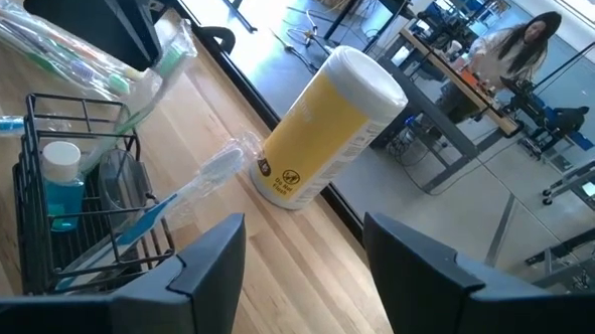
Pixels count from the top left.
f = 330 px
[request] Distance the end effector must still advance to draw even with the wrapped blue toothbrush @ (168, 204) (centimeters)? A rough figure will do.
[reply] 11 centimeters
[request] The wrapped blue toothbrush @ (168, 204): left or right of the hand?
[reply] Left
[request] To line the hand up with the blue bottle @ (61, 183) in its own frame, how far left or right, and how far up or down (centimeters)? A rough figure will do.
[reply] Left by 17 centimeters, down by 4 centimeters
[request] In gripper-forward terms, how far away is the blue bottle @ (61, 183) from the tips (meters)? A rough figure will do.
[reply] 0.11 meters
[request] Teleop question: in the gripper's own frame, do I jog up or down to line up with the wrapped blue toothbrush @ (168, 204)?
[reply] Down
